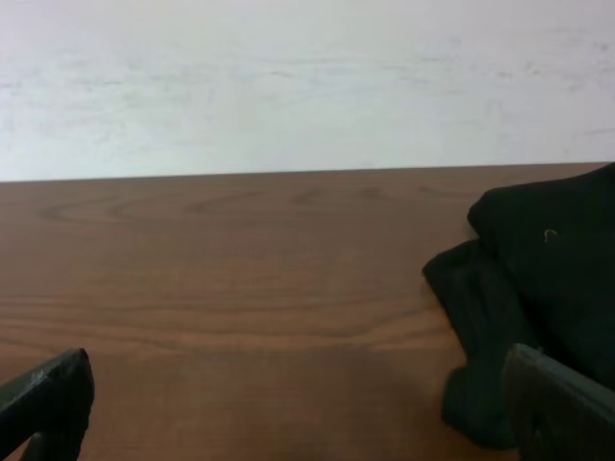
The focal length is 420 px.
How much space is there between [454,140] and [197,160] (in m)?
0.37

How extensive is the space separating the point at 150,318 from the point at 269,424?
5.86 inches

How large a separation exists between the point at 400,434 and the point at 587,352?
0.409 feet

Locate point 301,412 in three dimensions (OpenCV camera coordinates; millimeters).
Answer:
(-4, 121, 275)

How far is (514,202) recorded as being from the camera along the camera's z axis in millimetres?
385

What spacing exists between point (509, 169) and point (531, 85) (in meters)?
0.12

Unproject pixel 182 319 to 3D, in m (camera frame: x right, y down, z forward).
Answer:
(-0.107, 0.076, 0.352)

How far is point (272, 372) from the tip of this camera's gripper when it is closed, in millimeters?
222

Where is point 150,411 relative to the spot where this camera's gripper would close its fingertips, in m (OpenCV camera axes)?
(-0.103, 0.088, 0.182)

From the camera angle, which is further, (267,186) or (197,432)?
(267,186)

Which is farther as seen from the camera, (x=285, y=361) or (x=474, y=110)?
(x=474, y=110)

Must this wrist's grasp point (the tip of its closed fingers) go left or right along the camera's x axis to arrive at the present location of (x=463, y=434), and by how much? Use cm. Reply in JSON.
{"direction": "right", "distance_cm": 10.0}

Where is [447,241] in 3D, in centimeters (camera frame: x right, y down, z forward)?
(14.8, 1.2, 44.6)

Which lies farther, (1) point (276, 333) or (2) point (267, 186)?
(2) point (267, 186)

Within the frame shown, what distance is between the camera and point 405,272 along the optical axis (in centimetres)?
40.2

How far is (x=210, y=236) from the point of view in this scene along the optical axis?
1.530 ft

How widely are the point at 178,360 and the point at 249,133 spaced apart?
359mm

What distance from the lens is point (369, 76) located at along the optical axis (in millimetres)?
548

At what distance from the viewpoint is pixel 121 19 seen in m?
0.51

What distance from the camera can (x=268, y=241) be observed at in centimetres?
45.3

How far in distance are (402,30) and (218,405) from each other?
0.48 m

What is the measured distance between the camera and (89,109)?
1.851 feet

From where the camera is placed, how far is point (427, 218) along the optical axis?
1.605 ft

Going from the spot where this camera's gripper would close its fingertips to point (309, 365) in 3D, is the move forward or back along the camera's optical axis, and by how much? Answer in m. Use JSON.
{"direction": "forward", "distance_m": 0.213}

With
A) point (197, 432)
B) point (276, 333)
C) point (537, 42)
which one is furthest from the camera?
point (537, 42)

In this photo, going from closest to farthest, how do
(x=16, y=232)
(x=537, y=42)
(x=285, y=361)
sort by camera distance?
(x=285, y=361)
(x=16, y=232)
(x=537, y=42)

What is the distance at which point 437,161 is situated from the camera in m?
0.61
